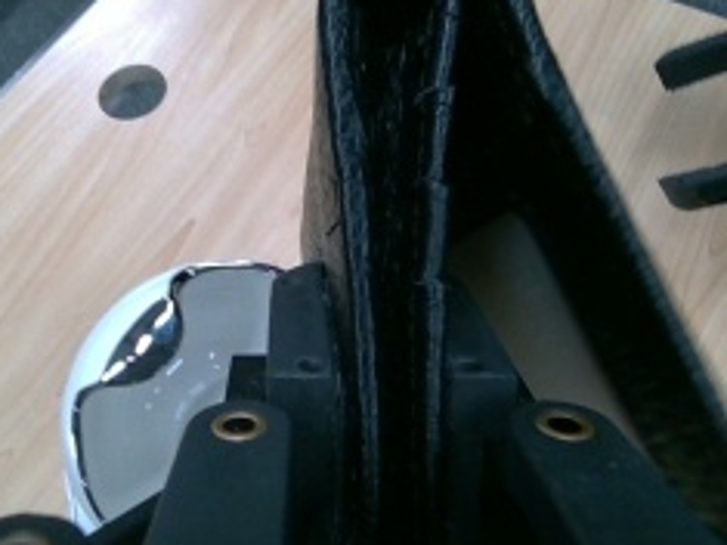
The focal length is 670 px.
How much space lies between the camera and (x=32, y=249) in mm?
406

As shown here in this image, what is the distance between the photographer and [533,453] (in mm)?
68

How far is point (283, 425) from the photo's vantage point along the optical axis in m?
0.071

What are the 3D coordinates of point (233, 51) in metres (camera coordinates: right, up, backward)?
(-0.093, 0.157, -0.473)

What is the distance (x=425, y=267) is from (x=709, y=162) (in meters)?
0.405

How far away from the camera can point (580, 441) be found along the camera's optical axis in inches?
2.75

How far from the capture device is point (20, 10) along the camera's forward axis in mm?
1276

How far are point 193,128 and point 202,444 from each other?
0.406m

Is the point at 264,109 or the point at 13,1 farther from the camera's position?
the point at 13,1

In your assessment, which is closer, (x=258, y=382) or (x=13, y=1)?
(x=258, y=382)

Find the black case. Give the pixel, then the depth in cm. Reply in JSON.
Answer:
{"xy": [440, 190], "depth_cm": 8.7}

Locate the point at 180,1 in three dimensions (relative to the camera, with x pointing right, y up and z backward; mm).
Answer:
(-137, 203, -494)

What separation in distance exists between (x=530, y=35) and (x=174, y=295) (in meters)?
0.202

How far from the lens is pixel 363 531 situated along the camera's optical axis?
0.078 meters

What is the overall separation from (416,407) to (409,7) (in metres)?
0.058

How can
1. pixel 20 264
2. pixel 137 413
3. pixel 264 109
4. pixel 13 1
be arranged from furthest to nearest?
1. pixel 13 1
2. pixel 264 109
3. pixel 20 264
4. pixel 137 413

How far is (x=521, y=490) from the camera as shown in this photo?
6.8 cm

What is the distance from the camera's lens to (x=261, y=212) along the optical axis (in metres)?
0.416
